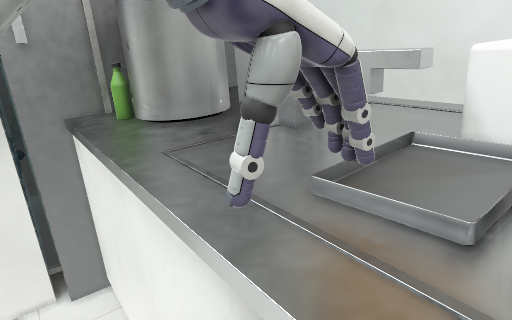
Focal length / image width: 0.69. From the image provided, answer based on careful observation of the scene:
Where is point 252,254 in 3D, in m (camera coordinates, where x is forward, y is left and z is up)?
(0.462, 0.005, -0.122)

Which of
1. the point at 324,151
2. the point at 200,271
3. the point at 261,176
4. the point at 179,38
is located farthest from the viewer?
the point at 179,38

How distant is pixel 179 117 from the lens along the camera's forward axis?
1279mm

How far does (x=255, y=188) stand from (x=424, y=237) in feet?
0.99

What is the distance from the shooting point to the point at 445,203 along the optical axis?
1.797ft

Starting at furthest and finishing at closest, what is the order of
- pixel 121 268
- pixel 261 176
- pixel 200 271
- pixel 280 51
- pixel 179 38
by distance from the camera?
pixel 121 268
pixel 179 38
pixel 261 176
pixel 200 271
pixel 280 51

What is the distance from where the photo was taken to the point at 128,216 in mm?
1000

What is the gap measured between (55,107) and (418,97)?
1525mm

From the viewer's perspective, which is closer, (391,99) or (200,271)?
(200,271)

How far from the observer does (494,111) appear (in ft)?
2.46

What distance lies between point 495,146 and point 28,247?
1822 millimetres

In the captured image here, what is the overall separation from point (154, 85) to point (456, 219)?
106.2 centimetres

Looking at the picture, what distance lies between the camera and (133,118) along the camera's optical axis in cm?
145.2

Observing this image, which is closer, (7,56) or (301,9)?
(301,9)

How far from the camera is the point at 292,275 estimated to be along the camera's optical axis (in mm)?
415

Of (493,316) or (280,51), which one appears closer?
(280,51)

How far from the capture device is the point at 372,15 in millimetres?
1549

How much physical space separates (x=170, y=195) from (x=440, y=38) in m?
1.20

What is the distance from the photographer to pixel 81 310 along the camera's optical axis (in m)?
1.69

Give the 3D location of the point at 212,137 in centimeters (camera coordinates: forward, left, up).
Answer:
(105.7, 12.9, 6.7)

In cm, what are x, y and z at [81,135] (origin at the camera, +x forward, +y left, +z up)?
(123.0, 60.0, 8.4)

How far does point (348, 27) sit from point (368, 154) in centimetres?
155.5

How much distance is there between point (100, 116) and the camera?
1558 mm
